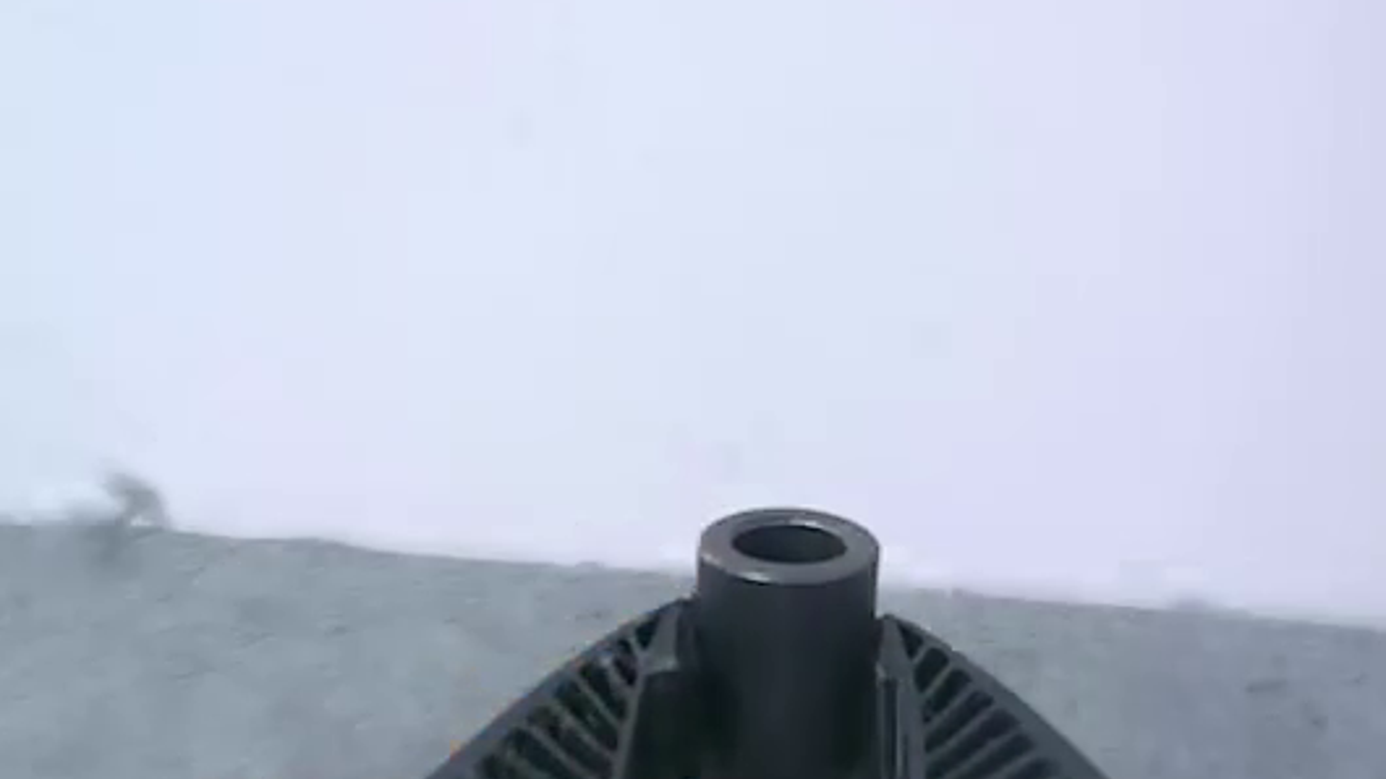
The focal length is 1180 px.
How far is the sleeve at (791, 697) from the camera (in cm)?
11.1
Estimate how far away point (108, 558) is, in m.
0.419
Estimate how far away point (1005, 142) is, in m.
0.304
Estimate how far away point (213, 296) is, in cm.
38.3
